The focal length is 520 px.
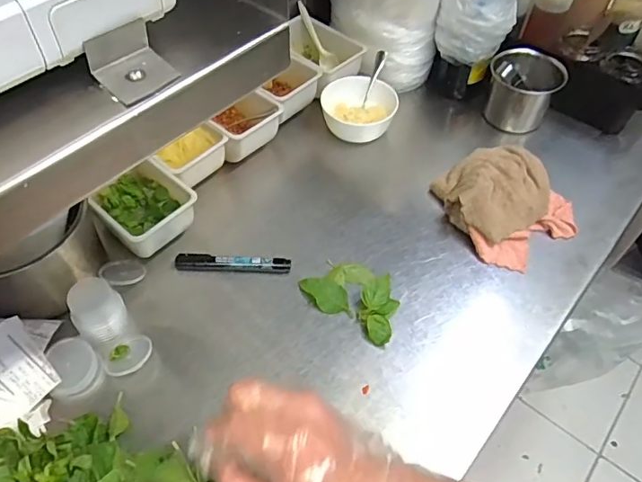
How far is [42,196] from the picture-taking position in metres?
0.241

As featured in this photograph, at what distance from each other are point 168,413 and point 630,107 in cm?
73.1

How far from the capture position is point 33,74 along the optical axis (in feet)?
0.775

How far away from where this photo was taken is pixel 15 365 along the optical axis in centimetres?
47.0

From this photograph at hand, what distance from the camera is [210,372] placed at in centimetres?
53.1

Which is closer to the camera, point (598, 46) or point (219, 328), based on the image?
point (219, 328)

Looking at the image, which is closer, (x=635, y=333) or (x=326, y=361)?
(x=326, y=361)

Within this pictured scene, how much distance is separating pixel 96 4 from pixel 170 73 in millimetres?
46

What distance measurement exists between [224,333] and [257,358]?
0.046m

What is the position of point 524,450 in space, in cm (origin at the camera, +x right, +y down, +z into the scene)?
(50.6, 51.9, 132.6)

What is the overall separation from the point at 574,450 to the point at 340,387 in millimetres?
1072

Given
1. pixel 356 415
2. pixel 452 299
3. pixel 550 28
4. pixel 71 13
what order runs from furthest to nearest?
1. pixel 550 28
2. pixel 452 299
3. pixel 356 415
4. pixel 71 13

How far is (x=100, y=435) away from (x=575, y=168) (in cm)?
67.7

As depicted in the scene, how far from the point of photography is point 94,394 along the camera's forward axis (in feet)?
1.691

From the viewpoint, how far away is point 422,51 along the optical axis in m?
0.767

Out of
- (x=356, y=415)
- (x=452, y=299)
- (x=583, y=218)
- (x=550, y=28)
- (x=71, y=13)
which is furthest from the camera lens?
(x=550, y=28)

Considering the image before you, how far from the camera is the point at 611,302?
804 mm

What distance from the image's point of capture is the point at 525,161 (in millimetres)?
693

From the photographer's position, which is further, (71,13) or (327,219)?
(327,219)

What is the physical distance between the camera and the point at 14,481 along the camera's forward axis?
0.385 meters

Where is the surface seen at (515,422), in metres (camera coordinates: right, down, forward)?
(0.500, 0.464, 1.366)

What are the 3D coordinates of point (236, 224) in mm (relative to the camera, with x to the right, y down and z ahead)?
(-106, -21, 644)

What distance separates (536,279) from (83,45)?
0.532 metres
